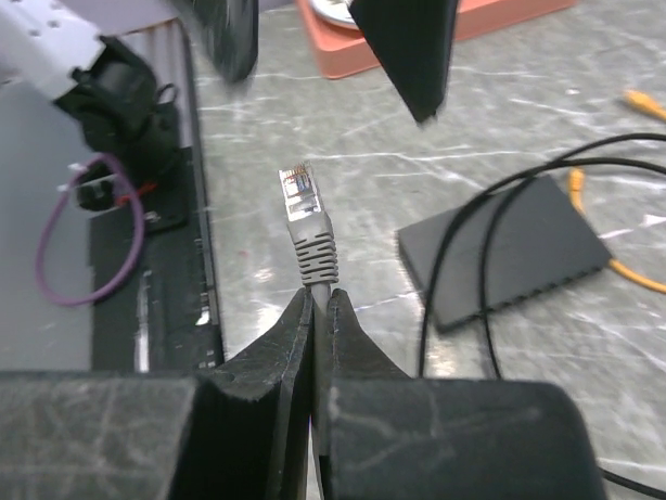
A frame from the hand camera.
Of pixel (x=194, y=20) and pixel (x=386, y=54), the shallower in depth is pixel (x=194, y=20).
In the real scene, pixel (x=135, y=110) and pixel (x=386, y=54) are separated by 13 inches, point to point.
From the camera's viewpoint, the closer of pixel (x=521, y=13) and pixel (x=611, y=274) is pixel (x=611, y=274).
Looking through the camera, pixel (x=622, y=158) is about 16 inches away.
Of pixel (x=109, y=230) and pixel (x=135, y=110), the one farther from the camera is pixel (x=109, y=230).
